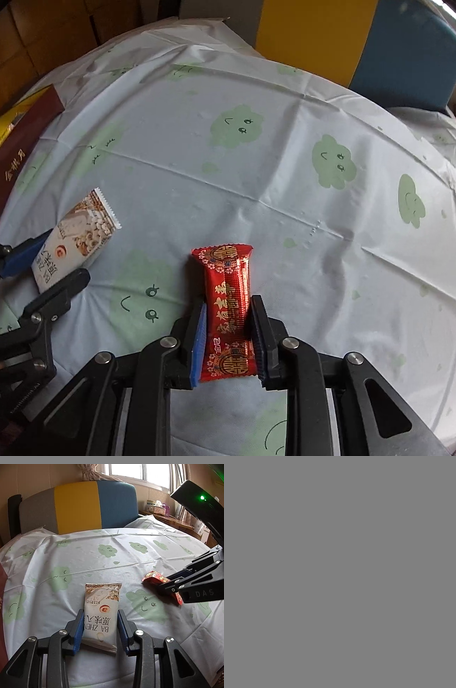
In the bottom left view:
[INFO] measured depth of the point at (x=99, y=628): 9.4 cm.
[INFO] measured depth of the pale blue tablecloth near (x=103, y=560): 21.5 cm.
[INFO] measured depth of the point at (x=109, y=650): 8.6 cm.
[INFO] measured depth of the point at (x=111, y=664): 7.6 cm.
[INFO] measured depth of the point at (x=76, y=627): 7.6 cm.
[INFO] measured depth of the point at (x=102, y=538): 30.8 cm.
